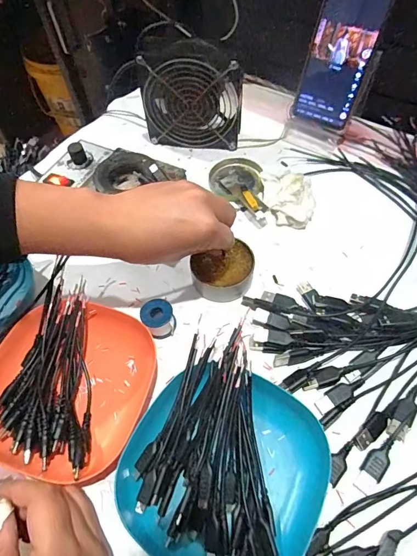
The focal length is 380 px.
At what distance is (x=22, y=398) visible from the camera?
32.1 centimetres

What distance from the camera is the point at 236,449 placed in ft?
0.96

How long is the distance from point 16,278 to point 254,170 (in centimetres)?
29.7

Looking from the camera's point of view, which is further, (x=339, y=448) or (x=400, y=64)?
(x=400, y=64)

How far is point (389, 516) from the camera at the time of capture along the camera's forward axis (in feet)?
0.90

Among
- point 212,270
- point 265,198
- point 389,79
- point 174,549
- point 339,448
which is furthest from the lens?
point 389,79

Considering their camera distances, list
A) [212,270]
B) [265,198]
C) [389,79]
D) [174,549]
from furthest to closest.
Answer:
[389,79] → [265,198] → [212,270] → [174,549]

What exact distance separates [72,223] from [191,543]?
247mm

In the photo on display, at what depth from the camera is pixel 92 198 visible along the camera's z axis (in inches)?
11.49

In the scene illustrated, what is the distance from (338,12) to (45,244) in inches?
16.43

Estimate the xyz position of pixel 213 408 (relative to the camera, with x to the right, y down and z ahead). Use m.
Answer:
(0.004, 0.103, 0.301)

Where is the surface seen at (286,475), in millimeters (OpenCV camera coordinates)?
(59, 150, 289)

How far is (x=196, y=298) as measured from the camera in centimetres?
38.5

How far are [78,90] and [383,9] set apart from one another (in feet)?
3.00

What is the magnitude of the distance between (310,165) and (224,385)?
0.31 m

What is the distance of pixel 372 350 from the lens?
0.34 meters

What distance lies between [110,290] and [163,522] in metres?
0.21

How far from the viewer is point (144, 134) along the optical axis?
1.723 feet

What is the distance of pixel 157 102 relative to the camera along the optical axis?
0.46 m

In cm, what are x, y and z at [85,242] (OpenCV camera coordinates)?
(-9.4, -2.7, 29.1)

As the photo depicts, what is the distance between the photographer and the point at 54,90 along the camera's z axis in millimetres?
1109

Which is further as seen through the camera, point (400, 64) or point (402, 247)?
point (400, 64)
